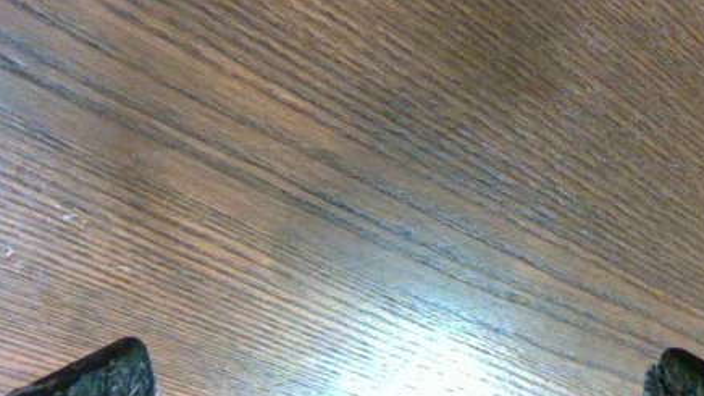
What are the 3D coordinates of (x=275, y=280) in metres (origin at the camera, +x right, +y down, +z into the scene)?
(-0.018, 0.019, 0.128)

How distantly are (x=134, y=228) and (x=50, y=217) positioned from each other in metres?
0.016

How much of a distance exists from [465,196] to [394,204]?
1.7 cm

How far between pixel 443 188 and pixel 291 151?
36 mm

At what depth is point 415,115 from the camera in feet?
0.378

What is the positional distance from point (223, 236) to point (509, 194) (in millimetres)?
68

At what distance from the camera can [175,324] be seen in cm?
13.0

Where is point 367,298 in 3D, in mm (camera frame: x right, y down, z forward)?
(4, 25, 132)

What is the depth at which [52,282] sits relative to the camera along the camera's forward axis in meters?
0.123

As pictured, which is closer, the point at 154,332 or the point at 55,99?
the point at 55,99

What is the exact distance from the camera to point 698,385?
78 millimetres

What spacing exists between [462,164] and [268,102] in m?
0.045

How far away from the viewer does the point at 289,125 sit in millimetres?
114

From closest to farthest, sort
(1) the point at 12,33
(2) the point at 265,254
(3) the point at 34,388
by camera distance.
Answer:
(3) the point at 34,388, (1) the point at 12,33, (2) the point at 265,254

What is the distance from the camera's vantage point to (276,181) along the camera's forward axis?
11.9 centimetres

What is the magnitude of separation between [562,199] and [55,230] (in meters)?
0.115

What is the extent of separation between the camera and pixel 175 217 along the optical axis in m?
0.120

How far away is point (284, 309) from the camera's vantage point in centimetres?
13.1

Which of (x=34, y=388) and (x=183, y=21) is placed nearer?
(x=34, y=388)

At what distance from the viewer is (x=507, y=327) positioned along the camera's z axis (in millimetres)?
140

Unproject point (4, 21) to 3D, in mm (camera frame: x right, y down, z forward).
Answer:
(-63, -32, 102)

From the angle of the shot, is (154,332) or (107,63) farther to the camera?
(154,332)

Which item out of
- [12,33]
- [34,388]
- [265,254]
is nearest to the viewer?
[34,388]
